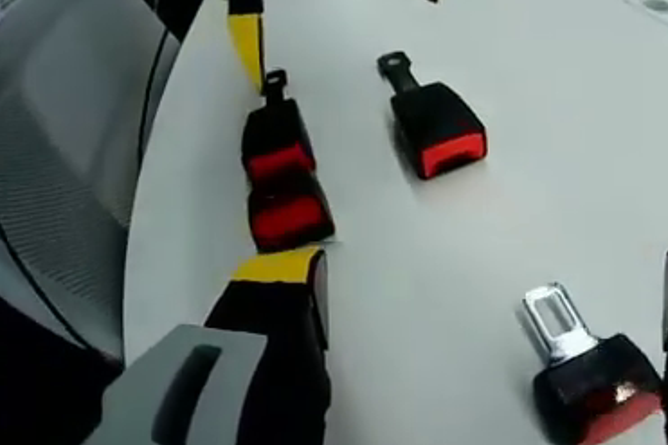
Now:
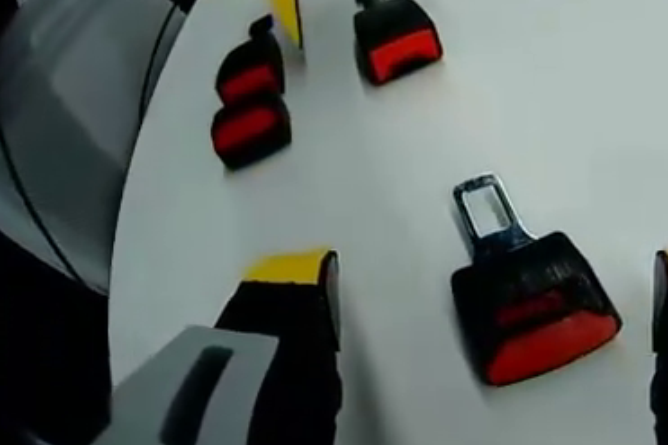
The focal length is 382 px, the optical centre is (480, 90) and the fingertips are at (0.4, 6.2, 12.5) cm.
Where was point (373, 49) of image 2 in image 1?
[425, 147]
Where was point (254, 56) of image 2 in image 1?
[280, 130]
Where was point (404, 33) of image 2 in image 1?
[454, 132]
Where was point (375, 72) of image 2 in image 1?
[423, 168]
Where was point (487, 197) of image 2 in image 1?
[553, 303]
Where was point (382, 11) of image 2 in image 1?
[421, 98]
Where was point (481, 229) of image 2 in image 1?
[552, 333]
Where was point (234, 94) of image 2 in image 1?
[262, 170]
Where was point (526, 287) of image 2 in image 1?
[598, 378]
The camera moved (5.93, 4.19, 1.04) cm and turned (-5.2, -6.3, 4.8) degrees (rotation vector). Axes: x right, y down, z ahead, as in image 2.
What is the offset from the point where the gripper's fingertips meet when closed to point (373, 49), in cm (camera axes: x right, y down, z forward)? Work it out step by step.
In image 1: (425, 147)
Lens distortion: small
With the camera's turn undone = (425, 147) rotated by (5.2, 6.3, -4.8) degrees = (471, 114)
Shift in x = 471 − 373 = 98 px
Pixels from centre = 471 − 480 = -9 px
Depth = (focal length × move right − pixels from centre × move ahead) ÷ shift = (382 × 5.93 − (-9) × 1.04) ÷ 98 = (2265.26 − (-9.36)) ÷ 98 = 2274.62 ÷ 98 = 23.2 cm
Right of the camera ≈ -6.7 cm
Down from the camera ≈ -2.6 cm
From the fingertips = (right, down, depth) − fingertips = (-6.7, -2.6, 23.2) − (0.4, 6.2, 12.5) = (-7.1, -8.8, 10.7) cm
Between the fingers? no
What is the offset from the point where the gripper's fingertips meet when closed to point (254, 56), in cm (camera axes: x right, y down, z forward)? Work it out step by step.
In image 1: (280, 130)
Lens distortion: too large to triangulate
Depth ≈ 24.2 cm
Right of the camera ≈ -16.4 cm
Down from the camera ≈ -2.4 cm
From the fingertips = (right, down, depth) − fingertips = (-16.4, -2.4, 24.2) − (0.4, 6.2, 12.5) = (-16.8, -8.6, 11.7) cm
Between the fingers? no
